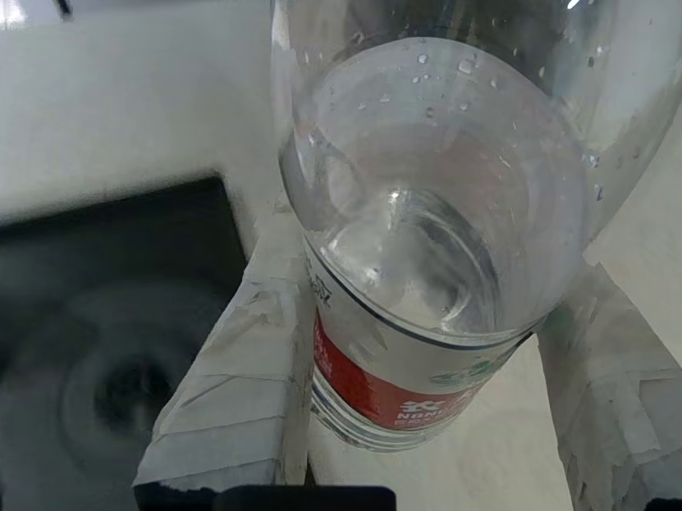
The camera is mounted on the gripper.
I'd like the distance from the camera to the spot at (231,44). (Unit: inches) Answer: approx. 18 in
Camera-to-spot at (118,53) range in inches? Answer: approx. 17 in
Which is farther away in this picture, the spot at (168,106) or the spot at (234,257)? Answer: the spot at (168,106)
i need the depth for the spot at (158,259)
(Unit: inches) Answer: approx. 13 in
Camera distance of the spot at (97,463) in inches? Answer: approx. 10 in
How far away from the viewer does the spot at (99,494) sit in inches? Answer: approx. 10 in
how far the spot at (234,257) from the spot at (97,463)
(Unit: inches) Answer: approx. 5 in
